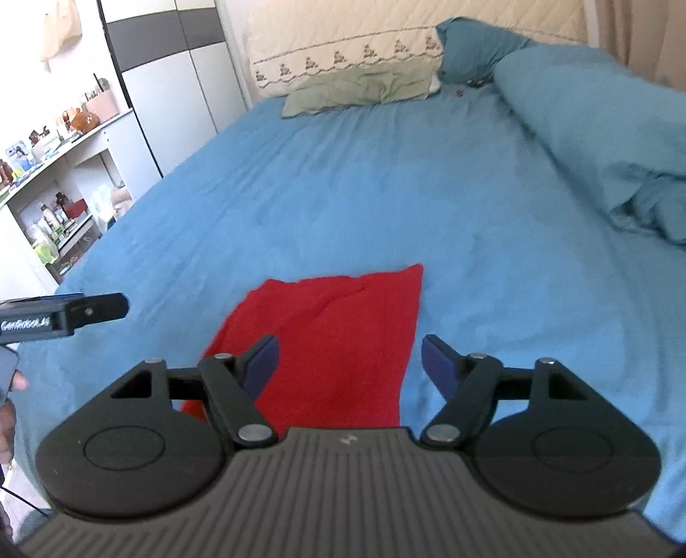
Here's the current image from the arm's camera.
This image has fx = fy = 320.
The red garment seen at (335, 338) or the pinkish woven basket seen at (100, 105), which one's closer? Answer in a sentence.
Answer:
It looks like the red garment is nearer.
how much deeper in the frame is the spot at pixel (296, 243) than the spot at pixel (317, 390)
Tell me briefly.
Answer:
0.228 m more distance.
I'd like to know the distance between the red garment seen at (335, 338) and the pinkish woven basket seen at (100, 105). Tell me briefly.
Answer:
approx 1.300 m
For the spot at pixel (81, 184) and the spot at pixel (515, 113), whose distance to the camera is larger? Answer in a sentence.
Answer:
The spot at pixel (81, 184) is the farther one.
Find the distance between the spot at pixel (300, 357) and the camera. Tell me briefly.
Answer:
0.318 m or so.
Could you estimate how far the spot at pixel (579, 198) is from the camera? Tell me briefly.
Answer:
0.443 m or so.
